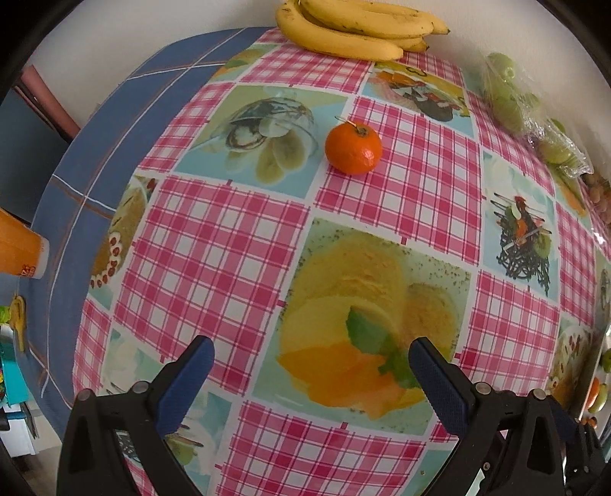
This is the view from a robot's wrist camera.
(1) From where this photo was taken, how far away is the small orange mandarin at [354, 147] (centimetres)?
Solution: approximately 12 centimetres
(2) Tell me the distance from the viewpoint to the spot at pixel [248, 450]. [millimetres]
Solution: approximately 109 millimetres
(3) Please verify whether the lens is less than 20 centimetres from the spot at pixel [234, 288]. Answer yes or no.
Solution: yes
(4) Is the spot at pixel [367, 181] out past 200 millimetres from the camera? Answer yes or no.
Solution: no
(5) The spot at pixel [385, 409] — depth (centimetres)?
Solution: approximately 11 centimetres
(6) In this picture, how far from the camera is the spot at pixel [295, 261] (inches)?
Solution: approximately 5 inches
